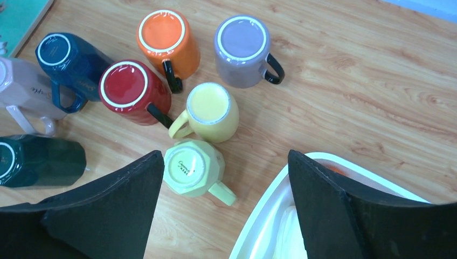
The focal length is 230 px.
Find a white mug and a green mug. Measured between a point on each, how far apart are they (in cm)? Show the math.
White mug: at (26, 93), depth ≈ 33.1 cm
Green mug: at (42, 160), depth ≈ 31.7 cm
Difference in the image plane ≈ 10.2 cm
Depth difference = 33.1 − 31.7 = 1.4 cm
Total distance = √(difference in the image plane² + depth difference²) = √(10.2² + 1.4²) = 10.3 cm
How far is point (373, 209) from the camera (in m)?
0.060
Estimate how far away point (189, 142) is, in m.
0.287
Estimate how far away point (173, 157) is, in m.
0.282
